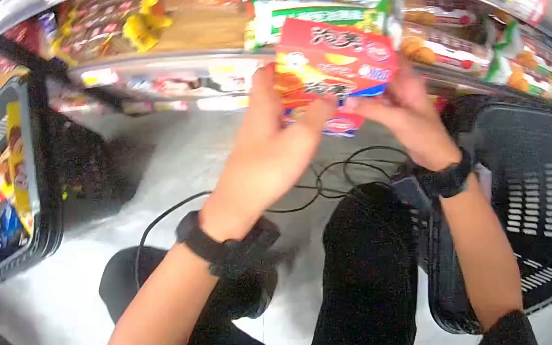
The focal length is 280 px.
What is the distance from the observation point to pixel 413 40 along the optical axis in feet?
1.165

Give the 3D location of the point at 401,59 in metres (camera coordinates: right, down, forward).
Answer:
(0.143, -0.132, 0.280)

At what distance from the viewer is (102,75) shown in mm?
449

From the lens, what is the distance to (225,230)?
0.677 feet

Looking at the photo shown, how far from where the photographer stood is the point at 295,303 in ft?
2.449

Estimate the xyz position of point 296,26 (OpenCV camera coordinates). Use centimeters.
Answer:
(1.8, -14.2, 24.4)

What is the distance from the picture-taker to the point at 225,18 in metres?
0.414

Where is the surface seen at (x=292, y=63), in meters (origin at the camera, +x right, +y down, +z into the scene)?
(0.015, -0.105, 0.255)

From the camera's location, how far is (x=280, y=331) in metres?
0.753

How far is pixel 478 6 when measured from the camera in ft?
1.126

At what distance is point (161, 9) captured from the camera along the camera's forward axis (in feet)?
1.313

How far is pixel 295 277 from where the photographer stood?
74.7 centimetres
